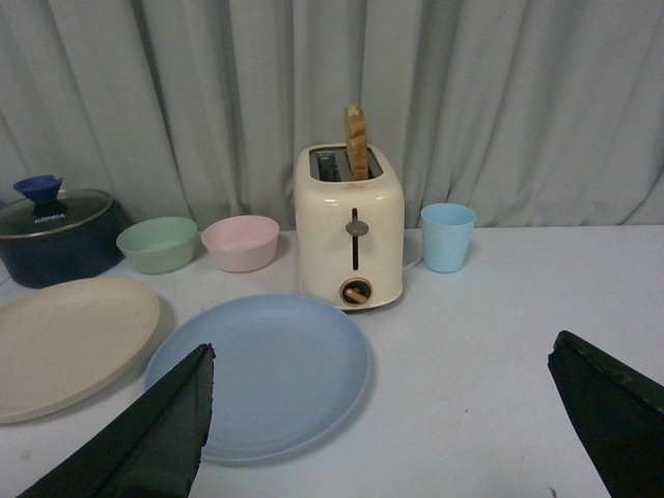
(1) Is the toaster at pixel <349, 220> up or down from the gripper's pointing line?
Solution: Down.
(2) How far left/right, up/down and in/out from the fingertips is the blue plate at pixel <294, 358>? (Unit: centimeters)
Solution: 5.1 cm left; 25.8 cm down; 26.0 cm forward.
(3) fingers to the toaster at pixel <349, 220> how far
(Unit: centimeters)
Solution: About 35.8 cm.
